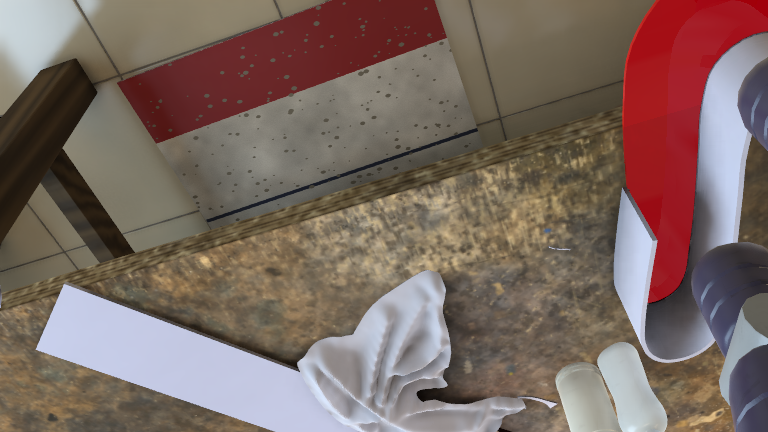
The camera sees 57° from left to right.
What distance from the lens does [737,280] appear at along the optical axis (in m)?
0.20

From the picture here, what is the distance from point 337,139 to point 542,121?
1.248 ft

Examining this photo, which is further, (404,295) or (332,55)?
(332,55)

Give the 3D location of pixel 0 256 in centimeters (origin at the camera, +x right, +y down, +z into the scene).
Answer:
(-77.8, 8.2, 144.9)

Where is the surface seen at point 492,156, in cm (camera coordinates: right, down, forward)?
(7.3, -4.0, 48.2)

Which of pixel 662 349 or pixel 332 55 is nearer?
pixel 662 349

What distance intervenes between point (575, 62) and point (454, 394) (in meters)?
0.82

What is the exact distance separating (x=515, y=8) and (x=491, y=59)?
0.10 m

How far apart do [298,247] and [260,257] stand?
0.03 m

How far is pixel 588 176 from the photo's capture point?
48.2cm

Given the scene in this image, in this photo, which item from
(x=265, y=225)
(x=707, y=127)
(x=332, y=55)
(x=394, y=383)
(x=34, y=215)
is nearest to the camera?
(x=707, y=127)

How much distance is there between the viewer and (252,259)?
1.679ft

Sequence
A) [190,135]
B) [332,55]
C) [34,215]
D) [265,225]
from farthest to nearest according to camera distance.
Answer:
[34,215]
[190,135]
[332,55]
[265,225]

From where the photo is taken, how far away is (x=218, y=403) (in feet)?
1.94

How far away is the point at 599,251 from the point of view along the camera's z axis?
521 mm

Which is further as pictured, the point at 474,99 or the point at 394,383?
the point at 474,99

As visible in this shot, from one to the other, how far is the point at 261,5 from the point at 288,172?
0.32 meters

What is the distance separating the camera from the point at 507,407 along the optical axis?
60.7 cm

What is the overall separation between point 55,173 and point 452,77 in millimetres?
668

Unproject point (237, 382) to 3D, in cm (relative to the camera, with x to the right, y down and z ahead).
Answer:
(-11.8, 13.4, 57.7)

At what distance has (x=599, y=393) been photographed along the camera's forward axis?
56.1 cm

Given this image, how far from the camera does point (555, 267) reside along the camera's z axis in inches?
20.78

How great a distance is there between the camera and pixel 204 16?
1179mm
